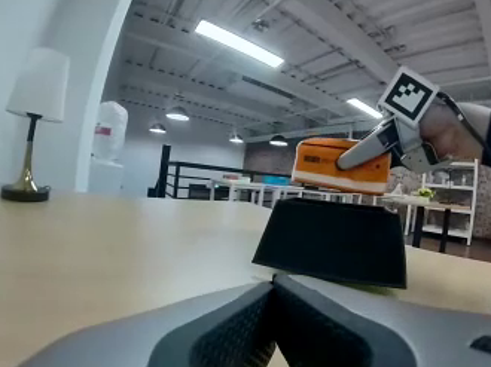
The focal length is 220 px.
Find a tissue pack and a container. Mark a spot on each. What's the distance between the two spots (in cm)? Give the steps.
Tissue pack: at (317, 164), depth ≈ 37.1 cm
Container: at (332, 242), depth ≈ 29.1 cm
Offset across the image ≈ 10.8 cm
Depth offset = 37.1 − 29.1 = 8.0 cm
Total distance = √(offset across the image² + depth offset²) = √(10.8² + 8.0²) = 13.4 cm
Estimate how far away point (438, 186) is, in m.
3.498
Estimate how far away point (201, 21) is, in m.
1.874
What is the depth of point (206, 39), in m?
2.936
